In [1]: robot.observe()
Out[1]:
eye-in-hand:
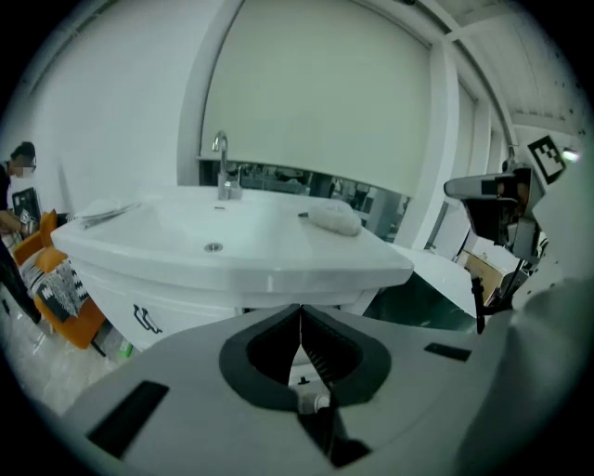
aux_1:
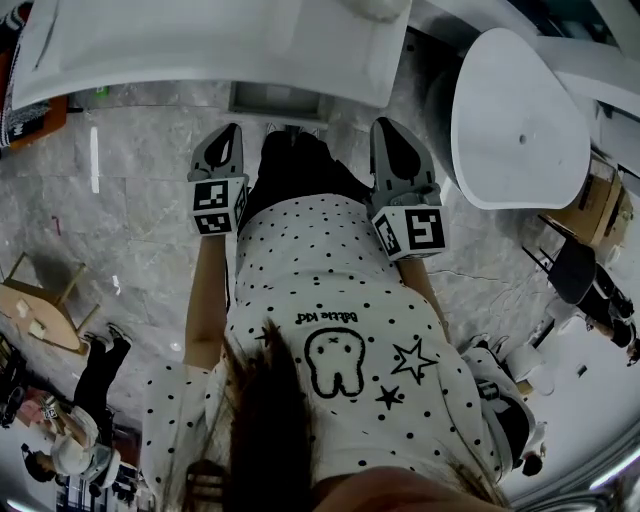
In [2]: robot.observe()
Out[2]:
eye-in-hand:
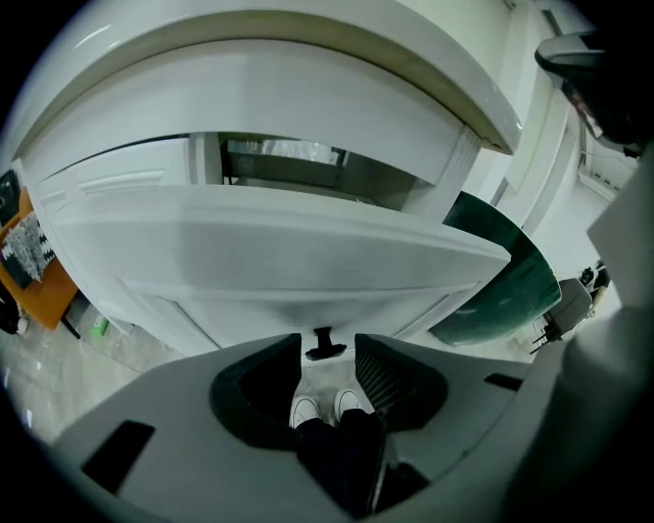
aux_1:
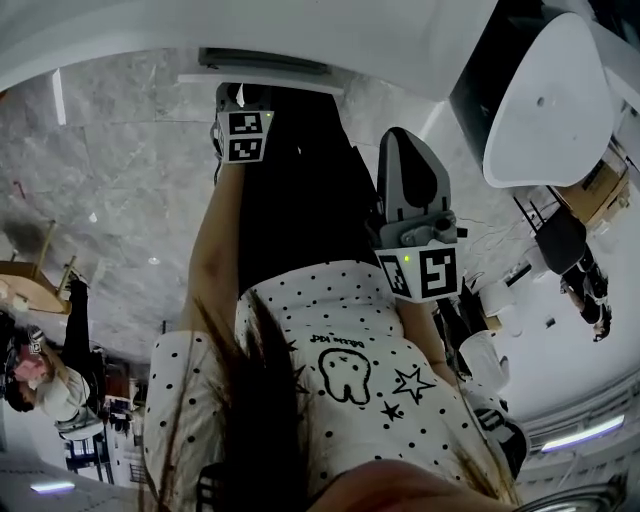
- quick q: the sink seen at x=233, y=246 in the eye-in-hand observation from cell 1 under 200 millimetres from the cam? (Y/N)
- N
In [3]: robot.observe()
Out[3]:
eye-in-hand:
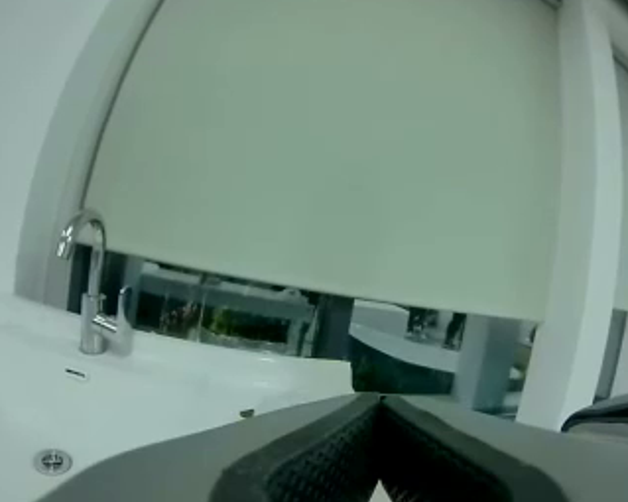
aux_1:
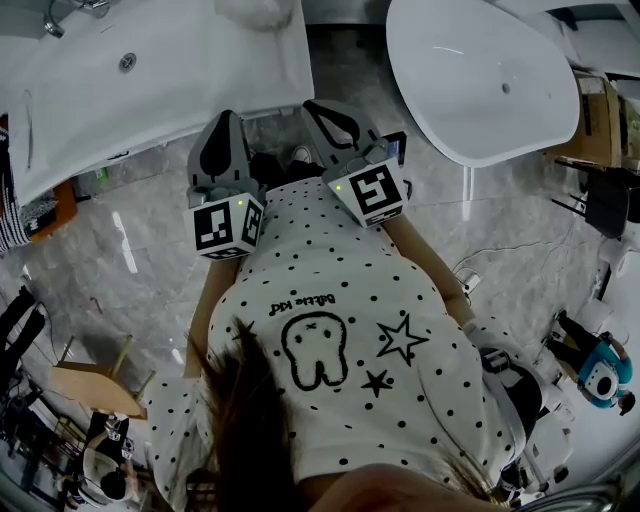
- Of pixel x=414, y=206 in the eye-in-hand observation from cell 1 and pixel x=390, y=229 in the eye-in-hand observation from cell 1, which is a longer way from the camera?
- pixel x=390, y=229 in the eye-in-hand observation from cell 1
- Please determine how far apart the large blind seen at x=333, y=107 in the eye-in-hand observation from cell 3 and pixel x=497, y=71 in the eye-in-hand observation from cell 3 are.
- about 676 millimetres
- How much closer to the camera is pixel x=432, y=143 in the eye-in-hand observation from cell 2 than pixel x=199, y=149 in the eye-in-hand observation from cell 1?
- 483 millimetres
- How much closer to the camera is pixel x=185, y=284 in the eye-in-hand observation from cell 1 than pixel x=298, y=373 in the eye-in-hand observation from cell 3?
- 404 millimetres
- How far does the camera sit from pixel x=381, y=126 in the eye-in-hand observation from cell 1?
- about 683 millimetres
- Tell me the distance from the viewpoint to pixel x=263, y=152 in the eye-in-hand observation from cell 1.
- about 678 millimetres
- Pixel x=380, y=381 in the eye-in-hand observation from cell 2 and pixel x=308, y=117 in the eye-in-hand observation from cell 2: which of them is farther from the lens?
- pixel x=308, y=117 in the eye-in-hand observation from cell 2
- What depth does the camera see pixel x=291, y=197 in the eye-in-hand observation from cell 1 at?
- about 629 millimetres
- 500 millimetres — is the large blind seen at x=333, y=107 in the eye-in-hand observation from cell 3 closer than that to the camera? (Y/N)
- N
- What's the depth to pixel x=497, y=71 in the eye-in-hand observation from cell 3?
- about 873 millimetres
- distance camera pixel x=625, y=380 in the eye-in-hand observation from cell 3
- about 1127 millimetres
